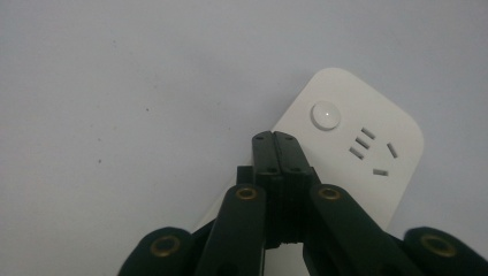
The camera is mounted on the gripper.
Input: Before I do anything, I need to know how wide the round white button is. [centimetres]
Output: 1.5
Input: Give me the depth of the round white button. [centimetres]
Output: 12.2
